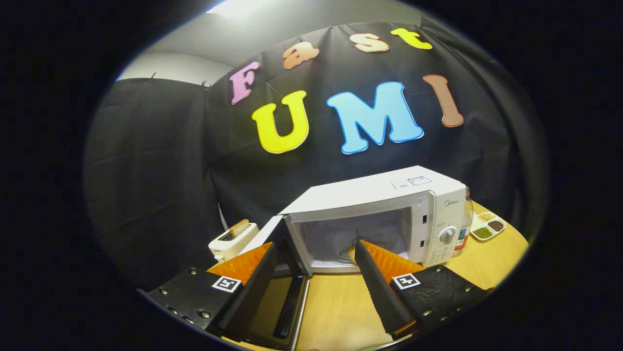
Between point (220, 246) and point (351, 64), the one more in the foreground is point (220, 246).
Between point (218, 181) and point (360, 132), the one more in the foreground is point (360, 132).
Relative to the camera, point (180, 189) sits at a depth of 63.9cm.
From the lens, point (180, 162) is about 65.9cm away.
